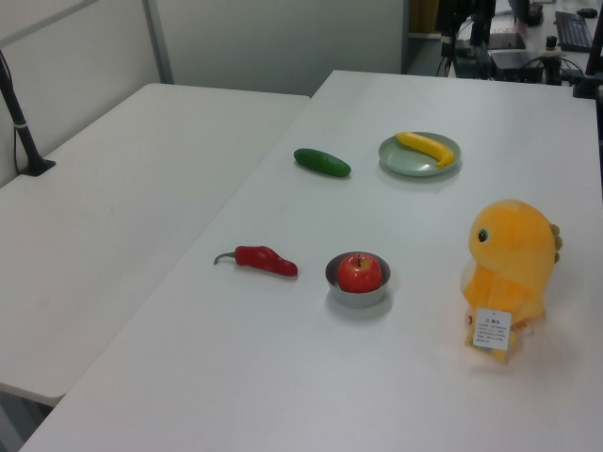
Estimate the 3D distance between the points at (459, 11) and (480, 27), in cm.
8.4
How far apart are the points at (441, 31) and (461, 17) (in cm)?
4.1
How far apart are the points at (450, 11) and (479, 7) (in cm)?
8.5
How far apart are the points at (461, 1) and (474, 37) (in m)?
0.11
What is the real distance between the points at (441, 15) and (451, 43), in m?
0.06
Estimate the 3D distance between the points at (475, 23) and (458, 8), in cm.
9.0
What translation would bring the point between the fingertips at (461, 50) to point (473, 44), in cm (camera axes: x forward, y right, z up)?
2.5, 2.9, 1.8
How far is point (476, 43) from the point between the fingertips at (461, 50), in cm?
4.3
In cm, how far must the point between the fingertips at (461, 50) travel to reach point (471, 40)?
4.4
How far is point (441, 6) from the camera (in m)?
0.94
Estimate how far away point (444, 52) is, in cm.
98.8
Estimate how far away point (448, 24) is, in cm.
94.3
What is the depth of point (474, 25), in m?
1.03
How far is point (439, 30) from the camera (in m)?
0.96
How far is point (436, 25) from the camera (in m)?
0.96
